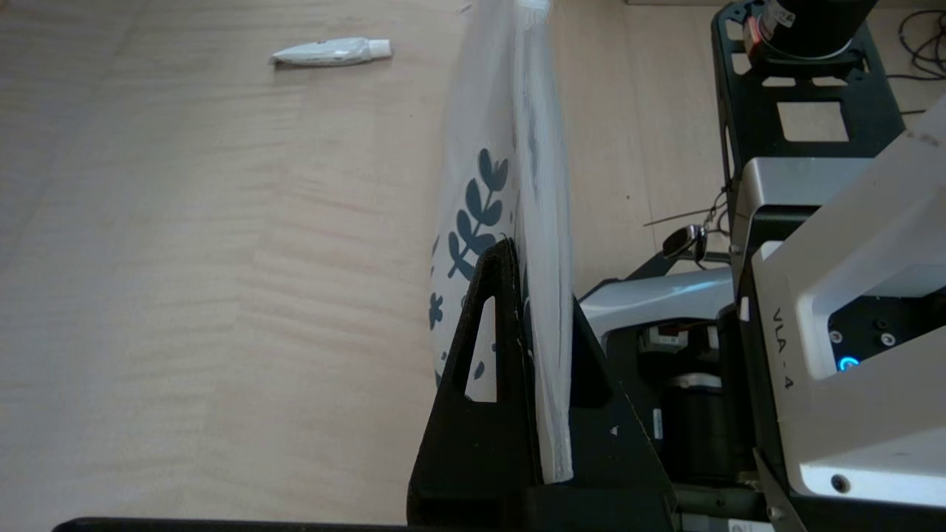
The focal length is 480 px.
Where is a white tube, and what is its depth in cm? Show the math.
Pixel: (336, 52)
Endpoints: (271, 57), (391, 48)
Size in the image = √((391 − 271)² + (57 − 48)²) = 120 px
Actual size ≈ 7.3 cm
Depth = focal length × actual size / size in the image = 480 × 7.3 / 120 = 29.2 cm
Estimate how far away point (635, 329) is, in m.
0.769
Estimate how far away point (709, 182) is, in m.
1.174
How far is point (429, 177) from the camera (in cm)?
25.6
